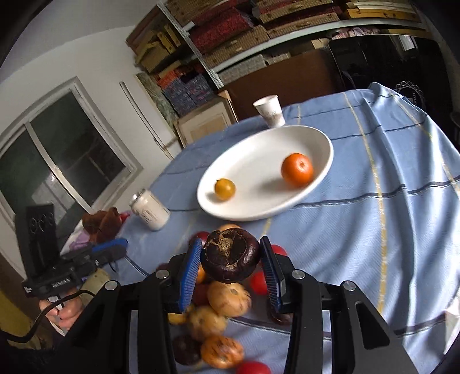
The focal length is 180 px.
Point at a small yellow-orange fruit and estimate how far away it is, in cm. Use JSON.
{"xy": [224, 188], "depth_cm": 29.9}
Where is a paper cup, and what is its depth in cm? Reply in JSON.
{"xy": [270, 114], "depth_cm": 44.1}
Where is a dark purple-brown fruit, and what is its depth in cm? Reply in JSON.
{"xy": [230, 257], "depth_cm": 11.4}
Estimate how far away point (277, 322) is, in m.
0.128
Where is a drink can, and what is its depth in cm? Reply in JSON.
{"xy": [149, 210], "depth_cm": 35.6}
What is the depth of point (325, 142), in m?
0.252
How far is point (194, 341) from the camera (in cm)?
14.0
